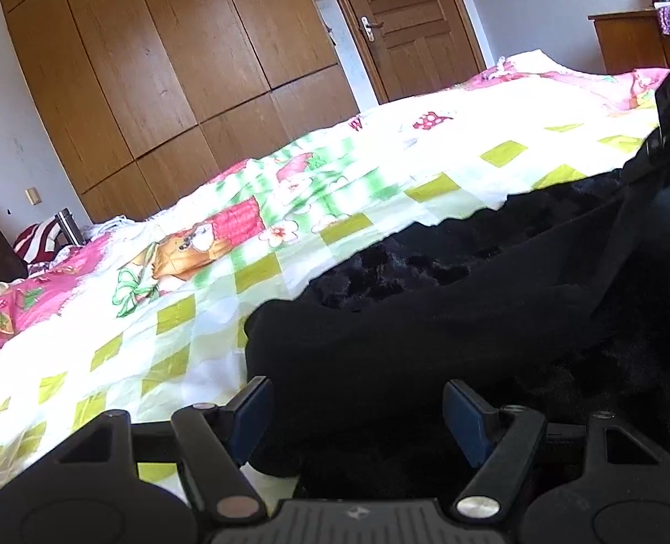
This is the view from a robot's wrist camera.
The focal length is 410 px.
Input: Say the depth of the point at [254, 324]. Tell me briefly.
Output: Looking through the camera, the point at [254, 324] is about 303 millimeters away.
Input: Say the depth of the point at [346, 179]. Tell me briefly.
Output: Looking through the camera, the point at [346, 179] is about 570 millimeters away.
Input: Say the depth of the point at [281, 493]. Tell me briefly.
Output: Looking through the camera, the point at [281, 493] is about 193 millimeters away.
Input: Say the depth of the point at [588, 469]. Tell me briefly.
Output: Looking through the camera, the point at [588, 469] is about 61 millimeters away.
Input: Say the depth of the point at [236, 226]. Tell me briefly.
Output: Looking through the camera, the point at [236, 226] is about 577 millimeters away.
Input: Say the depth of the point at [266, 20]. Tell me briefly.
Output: Looking through the camera, the point at [266, 20] is about 1872 millimeters away.
